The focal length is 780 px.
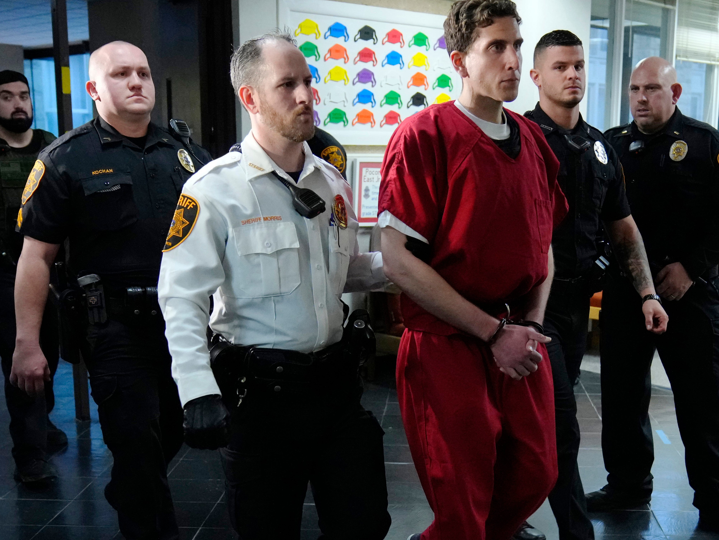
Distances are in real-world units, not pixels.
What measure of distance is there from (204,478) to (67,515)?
1.93ft

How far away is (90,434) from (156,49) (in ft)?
9.53

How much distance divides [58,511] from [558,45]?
2.55m

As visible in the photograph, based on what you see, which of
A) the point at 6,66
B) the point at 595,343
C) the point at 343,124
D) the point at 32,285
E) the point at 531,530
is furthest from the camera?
the point at 6,66

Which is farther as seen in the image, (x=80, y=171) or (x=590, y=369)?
(x=590, y=369)

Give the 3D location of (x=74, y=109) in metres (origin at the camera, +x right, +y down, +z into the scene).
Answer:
(-4.93, -2.78, 13.35)

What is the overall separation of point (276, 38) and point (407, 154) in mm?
411

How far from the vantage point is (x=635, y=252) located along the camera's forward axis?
270 cm

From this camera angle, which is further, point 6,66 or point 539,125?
point 6,66

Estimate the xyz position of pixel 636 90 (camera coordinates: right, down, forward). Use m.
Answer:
(1.06, -0.68, 2.95)

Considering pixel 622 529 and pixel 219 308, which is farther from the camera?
pixel 622 529

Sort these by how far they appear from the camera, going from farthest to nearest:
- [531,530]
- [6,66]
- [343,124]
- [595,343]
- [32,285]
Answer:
[6,66], [595,343], [343,124], [531,530], [32,285]

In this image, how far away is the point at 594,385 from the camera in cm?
486

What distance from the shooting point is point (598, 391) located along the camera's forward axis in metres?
4.73

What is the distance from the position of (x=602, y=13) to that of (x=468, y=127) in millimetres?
5045

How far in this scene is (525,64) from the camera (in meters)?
5.52

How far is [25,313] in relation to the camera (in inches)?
93.2

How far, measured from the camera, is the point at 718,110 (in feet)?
25.3

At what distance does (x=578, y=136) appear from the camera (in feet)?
8.28

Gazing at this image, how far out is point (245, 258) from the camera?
5.81 ft

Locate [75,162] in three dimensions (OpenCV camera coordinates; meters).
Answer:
(-0.89, -0.33, 2.41)

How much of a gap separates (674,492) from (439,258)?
6.50 ft

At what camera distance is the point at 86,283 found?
7.68ft
